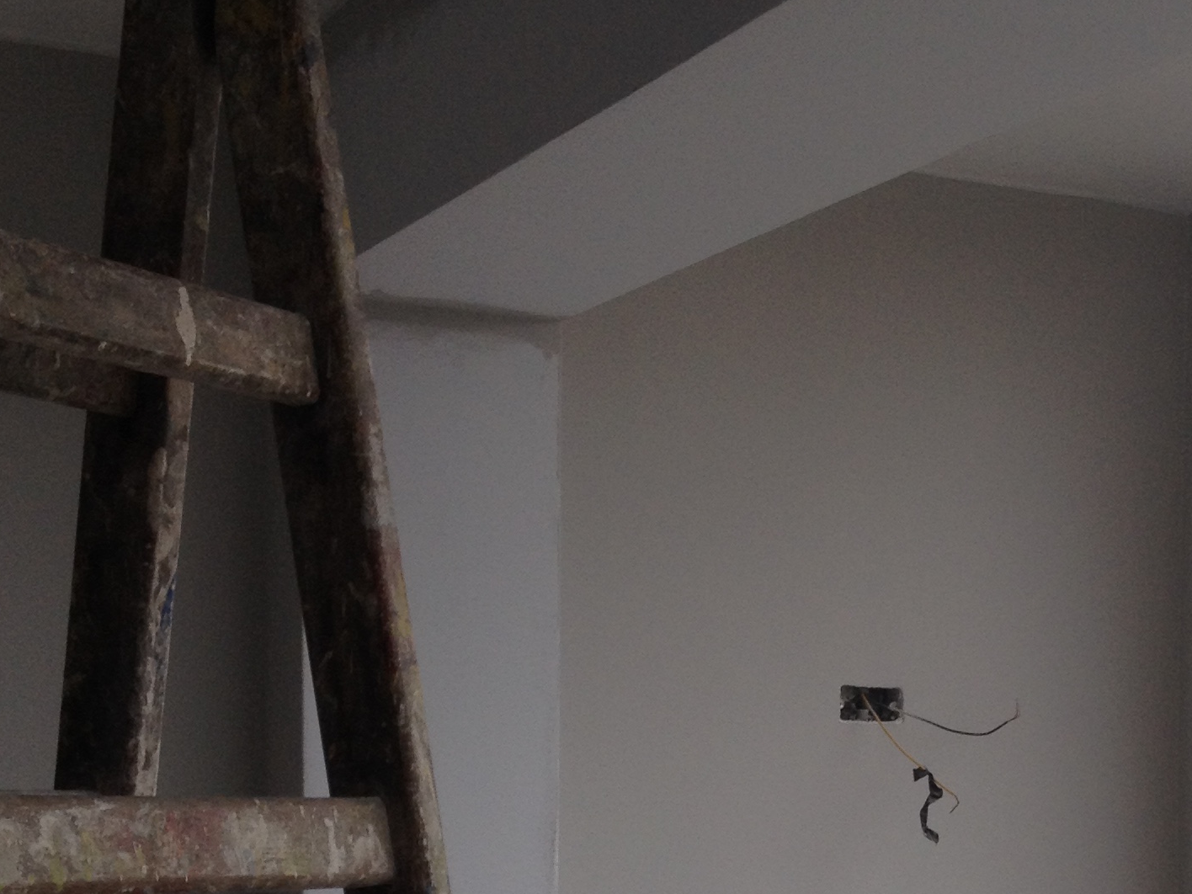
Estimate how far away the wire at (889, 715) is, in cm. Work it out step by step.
Opposite edges: (842, 697), (937, 832)
Real span ≈ 23.5 cm
Span in pixels = √((937 - 842)² + (832 - 697)²) = 165 px
Focal length ≈ 2780 px
Distance = focal length × real span / span in pixels = 2780 × 23.5 / 165 = 395.9 cm
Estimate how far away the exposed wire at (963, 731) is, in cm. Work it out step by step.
Opposite edges: (910, 717), (1019, 710)
Real span ≈ 15.7 cm
Span in pixels = √((1019 - 910)² + (717 - 710)²) = 109 px
Distance = focal length × real span / span in pixels = 2780 × 15.7 / 109 = 400.4 cm
